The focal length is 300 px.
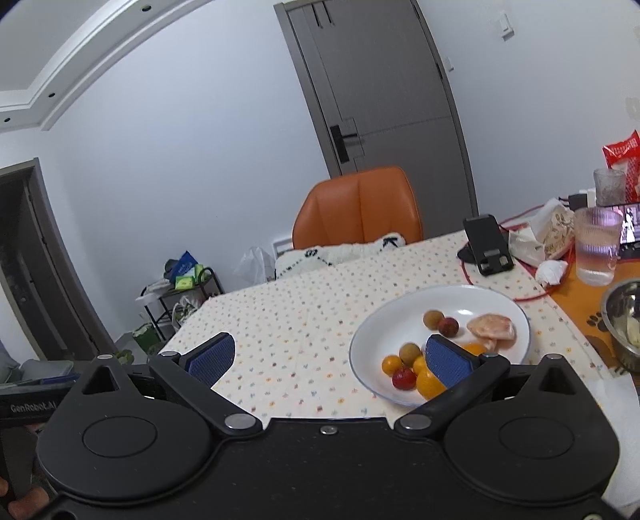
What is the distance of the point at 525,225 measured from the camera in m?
0.44

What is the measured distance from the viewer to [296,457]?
0.05m

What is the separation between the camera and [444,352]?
0.354 feet

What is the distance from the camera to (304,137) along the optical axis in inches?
68.03

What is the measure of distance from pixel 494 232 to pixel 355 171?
4.642 ft

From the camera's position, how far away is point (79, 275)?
6.787 ft

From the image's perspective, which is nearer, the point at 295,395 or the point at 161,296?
the point at 295,395

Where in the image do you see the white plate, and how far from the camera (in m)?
[376,344], 0.360 m

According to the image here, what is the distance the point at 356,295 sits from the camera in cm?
53.5

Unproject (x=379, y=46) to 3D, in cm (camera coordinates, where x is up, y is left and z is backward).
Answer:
(134.1, -31.0, -146.3)

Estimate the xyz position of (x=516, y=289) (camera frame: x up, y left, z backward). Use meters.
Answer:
(-0.037, -0.279, -0.384)

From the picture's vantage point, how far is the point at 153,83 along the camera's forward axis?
1.58m

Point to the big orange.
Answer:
[428,384]

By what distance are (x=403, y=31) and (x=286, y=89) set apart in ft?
2.79

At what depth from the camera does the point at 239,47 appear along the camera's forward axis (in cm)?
150.4

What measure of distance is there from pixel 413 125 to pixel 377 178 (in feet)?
3.21

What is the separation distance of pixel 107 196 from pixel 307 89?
5.901 ft

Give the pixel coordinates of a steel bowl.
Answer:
(622,320)

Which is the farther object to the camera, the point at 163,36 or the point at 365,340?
the point at 163,36

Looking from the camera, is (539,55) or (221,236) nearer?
(539,55)
